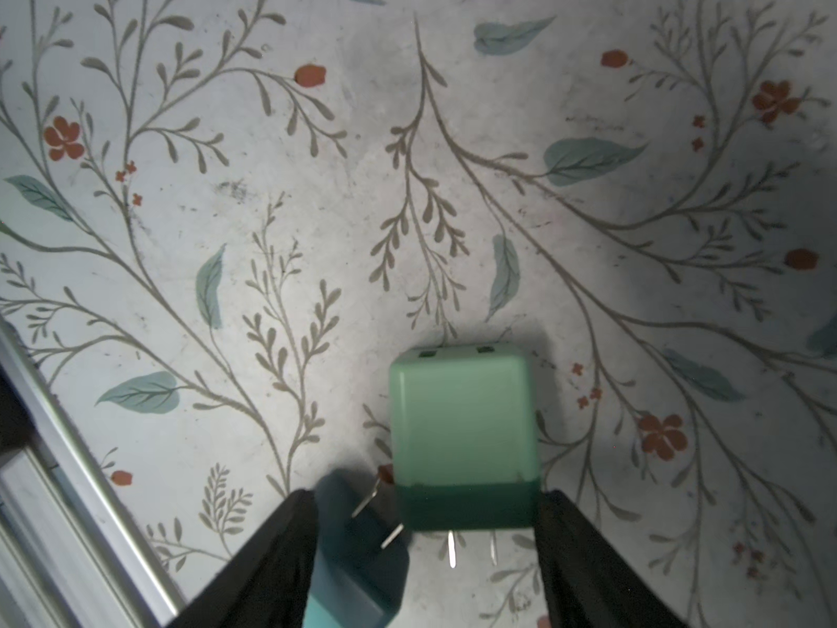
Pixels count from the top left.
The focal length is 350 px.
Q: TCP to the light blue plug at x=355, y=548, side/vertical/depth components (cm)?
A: 2.3 cm left, then 1.9 cm down, then 0.1 cm forward.
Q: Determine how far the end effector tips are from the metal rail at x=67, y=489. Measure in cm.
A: 14.8 cm.
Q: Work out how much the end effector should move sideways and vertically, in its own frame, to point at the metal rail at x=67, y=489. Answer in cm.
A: 14.1 cm left, then 3.1 cm down.
